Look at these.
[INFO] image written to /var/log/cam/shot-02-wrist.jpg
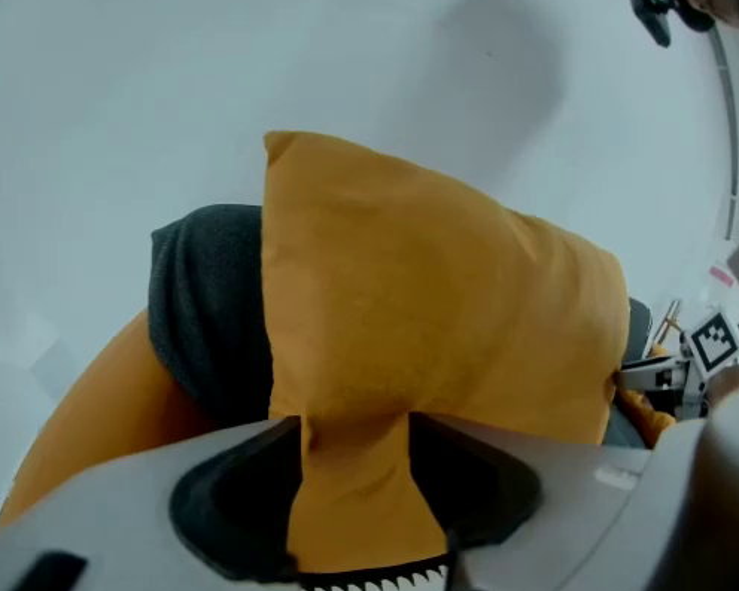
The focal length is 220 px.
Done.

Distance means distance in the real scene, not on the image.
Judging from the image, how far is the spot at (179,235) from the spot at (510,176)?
Straight line: 42.7 cm.
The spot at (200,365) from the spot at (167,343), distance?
Straight line: 3.9 cm.
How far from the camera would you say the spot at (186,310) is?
That's 17.8 cm.
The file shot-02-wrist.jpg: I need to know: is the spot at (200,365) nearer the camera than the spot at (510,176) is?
yep
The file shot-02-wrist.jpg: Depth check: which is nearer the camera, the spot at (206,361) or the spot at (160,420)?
It looks like the spot at (160,420) is nearer.
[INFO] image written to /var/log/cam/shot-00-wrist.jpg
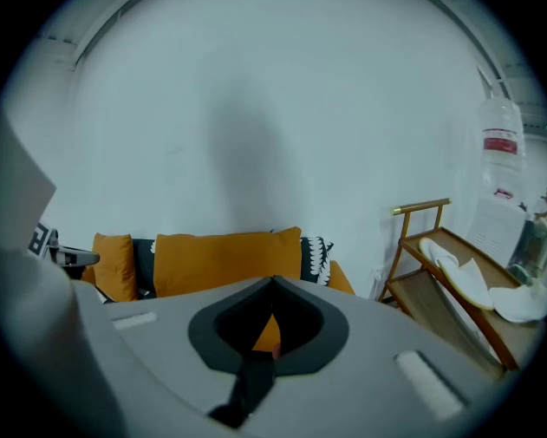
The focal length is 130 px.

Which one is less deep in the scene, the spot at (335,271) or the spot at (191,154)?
Going with the spot at (191,154).
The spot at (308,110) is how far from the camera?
Maybe 31.6 cm.
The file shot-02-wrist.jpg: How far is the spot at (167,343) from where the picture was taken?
That's 16.4 cm.
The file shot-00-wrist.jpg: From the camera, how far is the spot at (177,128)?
About 34.2 cm.
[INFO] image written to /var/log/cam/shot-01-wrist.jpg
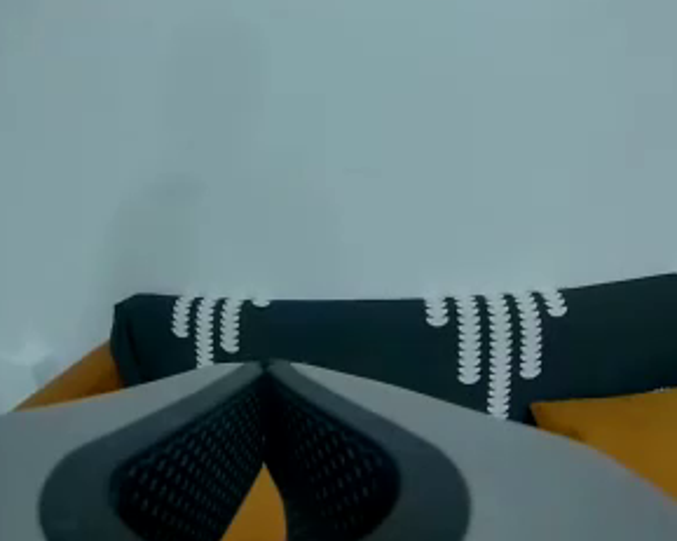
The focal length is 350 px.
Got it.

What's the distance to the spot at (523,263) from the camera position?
Maybe 76.0 cm.
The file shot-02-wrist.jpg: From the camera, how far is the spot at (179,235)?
The camera is 18.4 cm from the spot at (179,235).
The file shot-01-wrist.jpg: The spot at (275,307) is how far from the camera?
It's 81.2 cm away.
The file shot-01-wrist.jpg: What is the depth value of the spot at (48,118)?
It's roughly 72.2 cm from the lens.
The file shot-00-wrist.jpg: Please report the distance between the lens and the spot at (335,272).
The depth is 42.9 cm.
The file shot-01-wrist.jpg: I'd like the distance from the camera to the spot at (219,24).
Estimated at 62.7 cm.
